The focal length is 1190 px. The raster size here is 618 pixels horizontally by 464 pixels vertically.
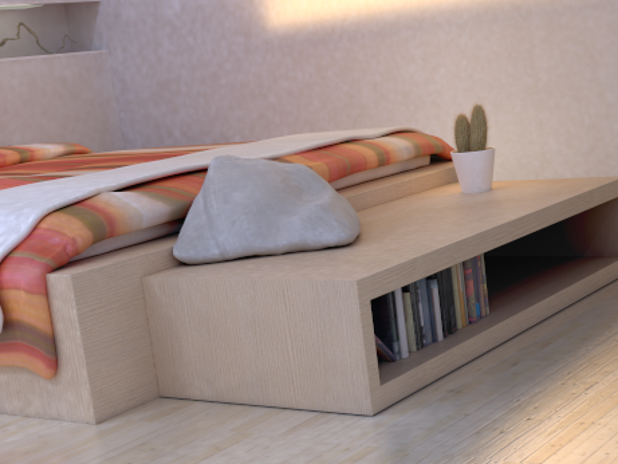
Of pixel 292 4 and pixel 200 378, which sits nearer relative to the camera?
pixel 200 378

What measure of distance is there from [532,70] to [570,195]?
6.68ft

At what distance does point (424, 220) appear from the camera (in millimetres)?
3281

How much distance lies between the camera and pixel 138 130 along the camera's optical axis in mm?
6921

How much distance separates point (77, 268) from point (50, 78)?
3978 millimetres

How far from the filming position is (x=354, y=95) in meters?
5.97

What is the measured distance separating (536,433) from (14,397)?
1342 mm

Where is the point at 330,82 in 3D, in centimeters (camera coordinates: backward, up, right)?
(-604, 75, 11)

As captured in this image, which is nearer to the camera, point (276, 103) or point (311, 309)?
point (311, 309)

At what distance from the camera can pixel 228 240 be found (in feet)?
9.79

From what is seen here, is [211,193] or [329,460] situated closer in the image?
[329,460]

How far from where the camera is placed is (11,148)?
5.13 meters

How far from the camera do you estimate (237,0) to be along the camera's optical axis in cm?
630

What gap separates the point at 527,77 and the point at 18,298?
3.17 m

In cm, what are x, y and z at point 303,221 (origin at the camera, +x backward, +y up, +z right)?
(-299, 2, -1)

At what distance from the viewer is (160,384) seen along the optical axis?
2.96 metres

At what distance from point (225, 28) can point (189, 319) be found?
3.76 meters

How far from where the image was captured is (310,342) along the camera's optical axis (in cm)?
264

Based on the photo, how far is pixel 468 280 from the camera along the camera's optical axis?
10.0 feet

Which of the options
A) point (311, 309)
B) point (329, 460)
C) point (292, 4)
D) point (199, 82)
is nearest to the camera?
point (329, 460)

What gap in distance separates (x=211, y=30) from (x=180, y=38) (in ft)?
0.75

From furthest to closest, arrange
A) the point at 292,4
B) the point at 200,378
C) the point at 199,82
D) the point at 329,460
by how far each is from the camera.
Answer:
the point at 199,82
the point at 292,4
the point at 200,378
the point at 329,460

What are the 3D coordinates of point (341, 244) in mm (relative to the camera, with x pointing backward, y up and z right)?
(-2981, -32, 82)
